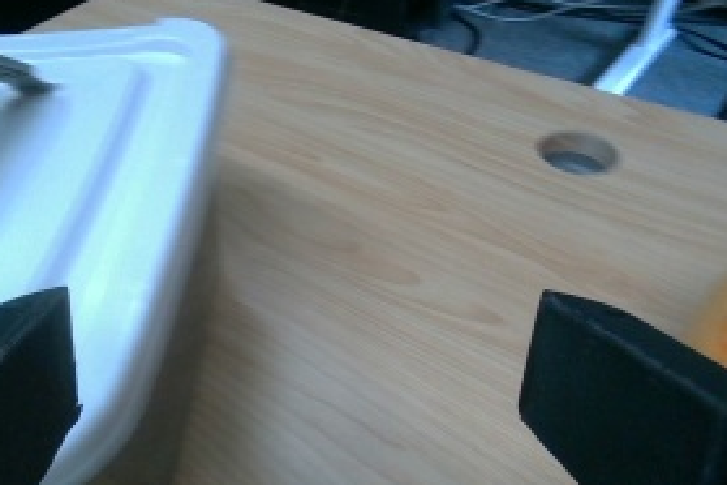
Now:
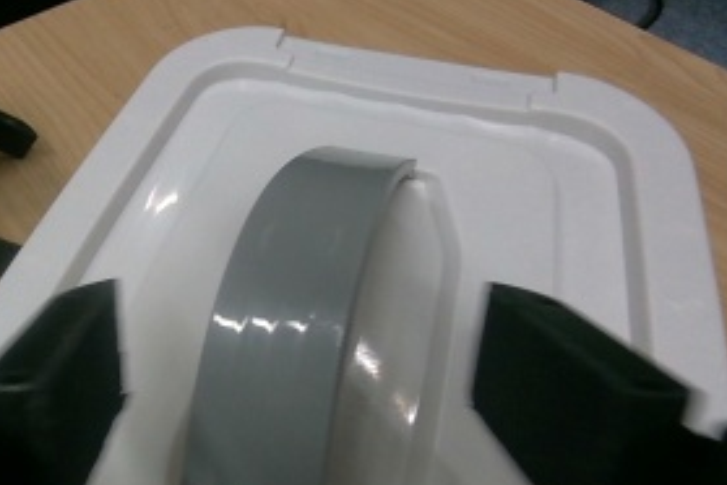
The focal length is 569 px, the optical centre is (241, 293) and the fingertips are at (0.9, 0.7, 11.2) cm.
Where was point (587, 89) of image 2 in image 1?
[176, 23]
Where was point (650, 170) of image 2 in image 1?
[196, 60]
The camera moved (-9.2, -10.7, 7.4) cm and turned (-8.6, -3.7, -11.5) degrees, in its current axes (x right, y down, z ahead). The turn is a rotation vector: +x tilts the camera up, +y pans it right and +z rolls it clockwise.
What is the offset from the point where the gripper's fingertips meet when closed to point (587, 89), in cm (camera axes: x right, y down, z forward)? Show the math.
Same point in image 1: (176, 23)
Lens distortion: small
With the camera's turn undone = (176, 23) rotated by (8.6, 3.7, 11.5) degrees = (278, -94)
Parallax in x = 278 − 587 = -309 px
Pixels from centre = 278 − 241 = 37 px
Depth = (focal length × move right − pixels from centre × move ahead) ÷ parallax = (569 × (-9.2) − 37 × 7.4) ÷ (-309) = (-5234.8 − 273.8) ÷ (-309) = -5508.6 ÷ (-309) = 17.8 cm
Right of the camera ≈ 11.0 cm
Down from the camera ≈ -6.5 cm
From the fingertips = (right, down, depth) − fingertips = (11.0, -6.5, 17.8) − (0.9, 0.7, 11.2) = (10.1, -7.2, 6.6) cm
Would closing now pinch that exact spot? no
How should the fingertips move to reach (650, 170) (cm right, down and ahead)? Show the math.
Same point in image 1: (196, 60)
Lens distortion: small
With the camera's turn undone = (196, 60) rotated by (8.6, 3.7, 11.5) degrees = (291, -47)
Parallax in x = 291 − 650 = -359 px
Pixels from centre = 291 − 241 = 50 px
Depth = (focal length × move right − pixels from centre × move ahead) ÷ parallax = (569 × (-9.2) − 50 × 7.4) ÷ (-359) = (-5234.8 − 370) ÷ (-359) = -5604.8 ÷ (-359) = 15.6 cm
Right of the camera = (x − centre x) × depth ÷ focal length = (650 − 241) × 15.6 ÷ 569 = 11.2 cm
Down from the camera = (y − centre y) × depth ÷ focal length = (170 − 293) × 15.6 ÷ 569 = -3.4 cm
From the fingertips = (right, down, depth) − fingertips = (11.2, -3.4, 15.6) − (0.9, 0.7, 11.2) = (10.3, -4.1, 4.4) cm
Would closing now pinch that exact spot? no
